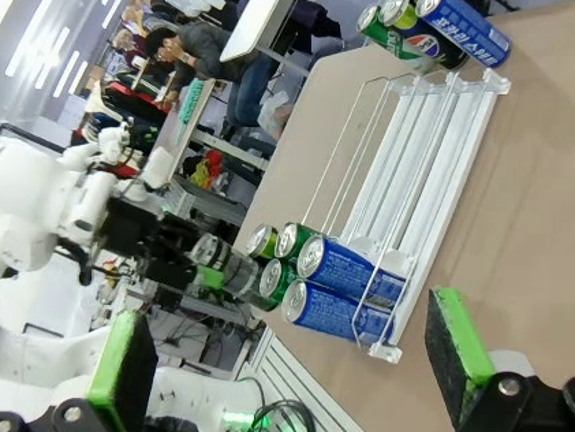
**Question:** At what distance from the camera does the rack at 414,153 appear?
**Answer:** 70.4 cm

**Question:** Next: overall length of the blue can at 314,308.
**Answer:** 12.8 cm

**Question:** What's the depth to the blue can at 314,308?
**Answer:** 53.9 cm

